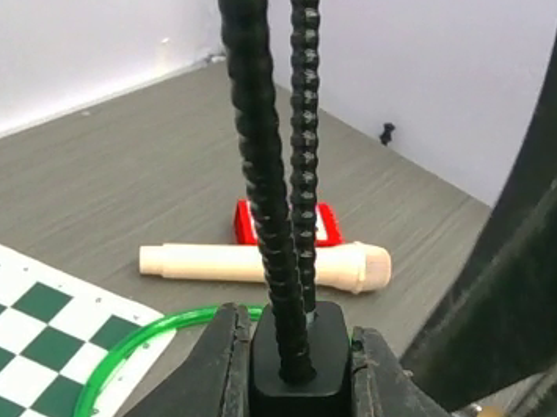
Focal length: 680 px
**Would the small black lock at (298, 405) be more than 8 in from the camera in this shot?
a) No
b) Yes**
a

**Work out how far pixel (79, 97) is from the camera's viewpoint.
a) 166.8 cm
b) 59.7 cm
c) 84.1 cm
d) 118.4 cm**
c

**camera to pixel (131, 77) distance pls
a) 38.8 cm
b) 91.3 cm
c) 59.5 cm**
b

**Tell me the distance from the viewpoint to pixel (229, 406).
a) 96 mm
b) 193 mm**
a

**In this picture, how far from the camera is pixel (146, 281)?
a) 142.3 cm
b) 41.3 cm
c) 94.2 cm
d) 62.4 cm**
d

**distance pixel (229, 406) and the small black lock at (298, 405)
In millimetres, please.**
19 mm

